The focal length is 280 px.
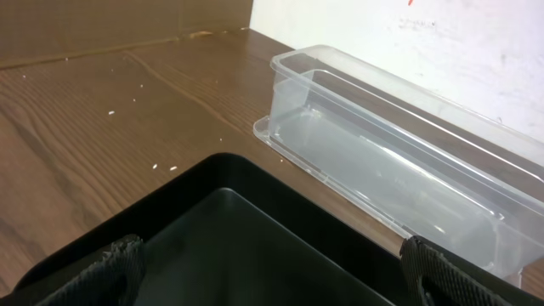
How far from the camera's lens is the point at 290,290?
0.217m

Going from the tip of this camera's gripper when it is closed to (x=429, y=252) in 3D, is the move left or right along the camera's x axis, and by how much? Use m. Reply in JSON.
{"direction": "right", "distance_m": 0.047}

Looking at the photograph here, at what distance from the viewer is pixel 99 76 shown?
1.315 feet

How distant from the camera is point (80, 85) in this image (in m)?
0.373

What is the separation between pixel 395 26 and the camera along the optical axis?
499mm

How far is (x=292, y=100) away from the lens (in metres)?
0.309

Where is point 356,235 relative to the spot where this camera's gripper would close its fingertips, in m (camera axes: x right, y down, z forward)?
(0.067, 0.032, 0.125)

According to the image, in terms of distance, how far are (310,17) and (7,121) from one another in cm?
52.9

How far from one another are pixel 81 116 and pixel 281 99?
0.239m

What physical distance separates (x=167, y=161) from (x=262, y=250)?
142 millimetres

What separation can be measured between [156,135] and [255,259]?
0.190 m

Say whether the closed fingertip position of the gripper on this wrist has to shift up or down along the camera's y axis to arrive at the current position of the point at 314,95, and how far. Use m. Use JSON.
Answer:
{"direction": "up", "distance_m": 0.093}

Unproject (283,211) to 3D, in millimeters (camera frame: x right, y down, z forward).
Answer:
(9, 53, 254)

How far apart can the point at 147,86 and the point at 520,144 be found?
474mm

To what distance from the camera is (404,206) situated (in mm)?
299

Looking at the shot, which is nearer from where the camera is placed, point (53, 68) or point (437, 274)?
point (437, 274)

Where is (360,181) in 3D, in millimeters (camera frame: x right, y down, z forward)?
(97, 31, 306)

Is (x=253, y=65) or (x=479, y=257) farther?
(x=253, y=65)

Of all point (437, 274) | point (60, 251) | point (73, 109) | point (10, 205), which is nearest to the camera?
point (437, 274)

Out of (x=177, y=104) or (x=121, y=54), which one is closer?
(x=177, y=104)

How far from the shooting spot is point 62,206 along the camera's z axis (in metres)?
0.234

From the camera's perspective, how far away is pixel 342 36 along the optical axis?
562 mm

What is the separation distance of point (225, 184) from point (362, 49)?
42.7cm

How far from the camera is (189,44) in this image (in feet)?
1.780

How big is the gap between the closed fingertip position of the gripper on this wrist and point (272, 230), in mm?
165

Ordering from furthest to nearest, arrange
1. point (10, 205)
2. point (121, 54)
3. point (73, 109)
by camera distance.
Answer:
point (121, 54)
point (73, 109)
point (10, 205)

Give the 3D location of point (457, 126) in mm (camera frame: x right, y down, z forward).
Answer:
(220, -32, 327)
